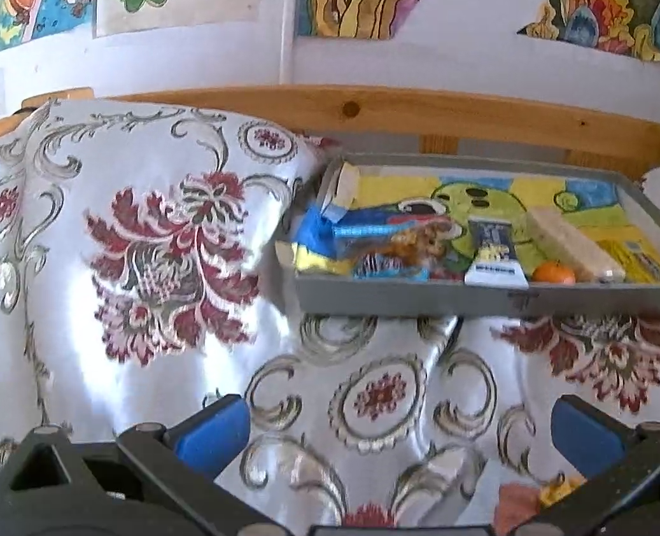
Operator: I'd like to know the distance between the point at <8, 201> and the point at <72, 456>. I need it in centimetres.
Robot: 37.8cm
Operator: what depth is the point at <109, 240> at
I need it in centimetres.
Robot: 34.8cm
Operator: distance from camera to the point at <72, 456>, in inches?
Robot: 3.1in
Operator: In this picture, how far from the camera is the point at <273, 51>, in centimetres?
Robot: 58.5cm
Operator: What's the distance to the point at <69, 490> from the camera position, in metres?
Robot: 0.067m
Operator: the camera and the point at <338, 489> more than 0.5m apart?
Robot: Nope
